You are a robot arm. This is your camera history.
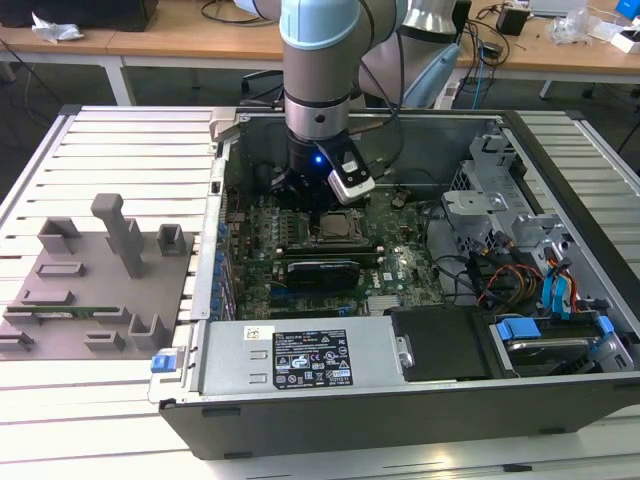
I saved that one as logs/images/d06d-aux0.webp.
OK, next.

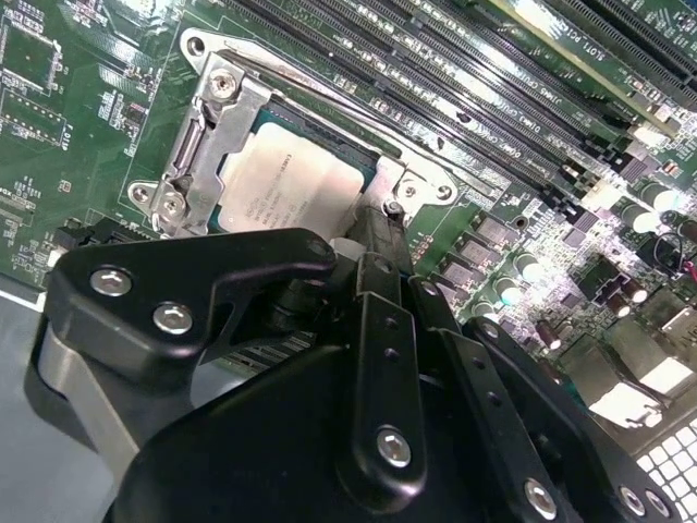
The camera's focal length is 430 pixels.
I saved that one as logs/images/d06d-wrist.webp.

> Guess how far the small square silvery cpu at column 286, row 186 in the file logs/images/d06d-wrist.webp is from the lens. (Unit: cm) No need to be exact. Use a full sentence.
The image puts the small square silvery cpu at column 286, row 186 in the file logs/images/d06d-wrist.webp at a depth of 15 centimetres.
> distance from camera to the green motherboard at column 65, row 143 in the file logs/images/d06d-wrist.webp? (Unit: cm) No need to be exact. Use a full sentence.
The green motherboard at column 65, row 143 in the file logs/images/d06d-wrist.webp lies at roughly 15 centimetres from the camera.
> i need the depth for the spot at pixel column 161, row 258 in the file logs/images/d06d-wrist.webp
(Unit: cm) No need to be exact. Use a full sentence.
The depth of the spot at pixel column 161, row 258 in the file logs/images/d06d-wrist.webp is 8 centimetres.
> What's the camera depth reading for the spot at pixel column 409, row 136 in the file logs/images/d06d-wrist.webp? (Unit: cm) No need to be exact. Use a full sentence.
From the lens, the spot at pixel column 409, row 136 in the file logs/images/d06d-wrist.webp is about 15 centimetres away.
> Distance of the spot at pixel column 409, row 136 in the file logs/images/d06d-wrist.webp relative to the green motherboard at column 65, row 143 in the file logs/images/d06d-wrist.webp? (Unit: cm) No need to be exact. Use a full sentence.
The green motherboard at column 65, row 143 in the file logs/images/d06d-wrist.webp and the spot at pixel column 409, row 136 in the file logs/images/d06d-wrist.webp sit about 12 centimetres from each other.
